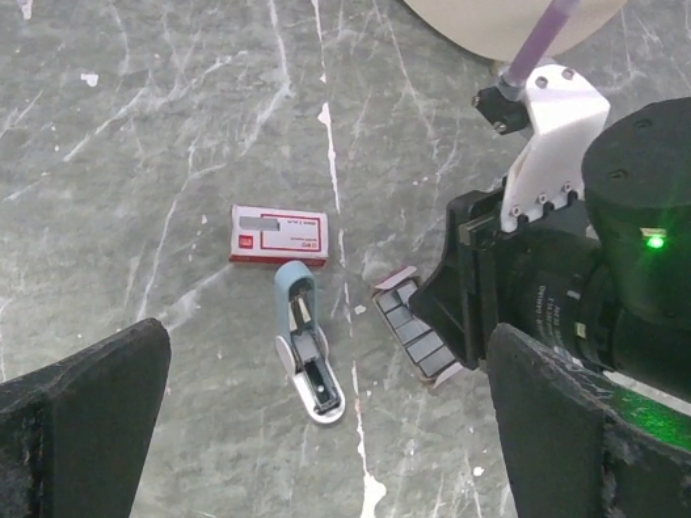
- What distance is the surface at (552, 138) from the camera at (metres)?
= 0.254
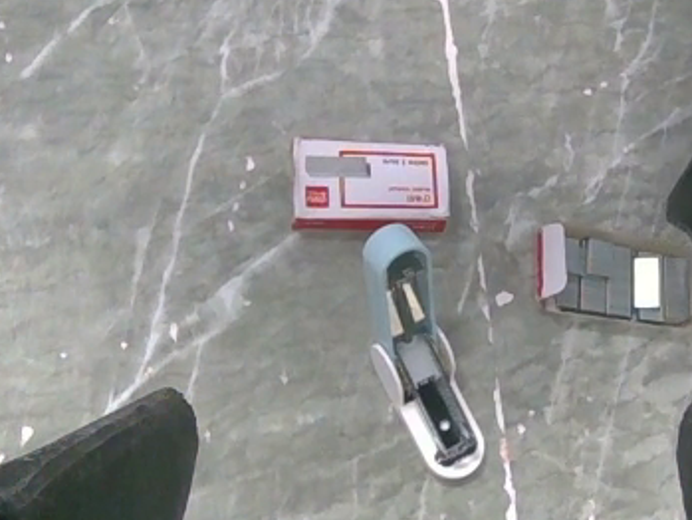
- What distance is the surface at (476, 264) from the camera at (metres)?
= 0.393
